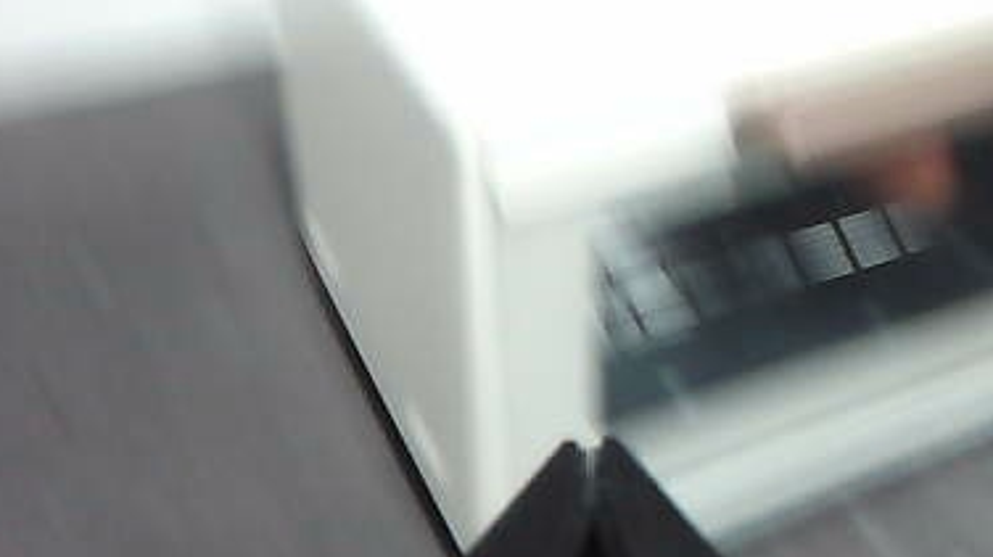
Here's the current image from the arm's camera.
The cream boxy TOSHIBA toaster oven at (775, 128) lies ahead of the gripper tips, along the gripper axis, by 8.3 inches.
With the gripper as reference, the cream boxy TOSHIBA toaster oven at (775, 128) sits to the right.
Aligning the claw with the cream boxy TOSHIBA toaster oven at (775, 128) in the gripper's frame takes 1.9 inches right and 1.2 inches down.
